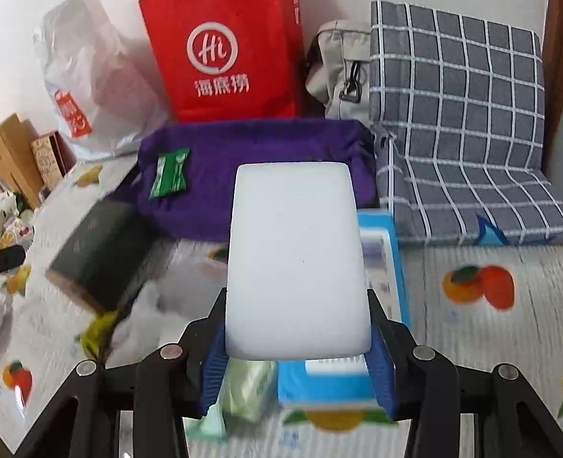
What's the camera depth reading for pixel <99, 354> in cm?
Answer: 22.7
Tell me which of the white sponge seen at <295, 258> and pixel <232, 113> sits nearer to the lens.
Answer: white sponge seen at <295, 258>
Where along the depth axis is the purple pouch seen at <260, 143>, counting from the camera in cm?
Answer: 43.9
the camera and pixel <412, 272> less than 10 centimeters apart? Return a boolean.
Answer: false
I'd like the distance from the camera to pixel <330, 296>. (Unit: cm)
Answer: 10.0
What distance is there between pixel <330, 296> and the purple pouch seen at <260, 143> in cm?
Answer: 37.6
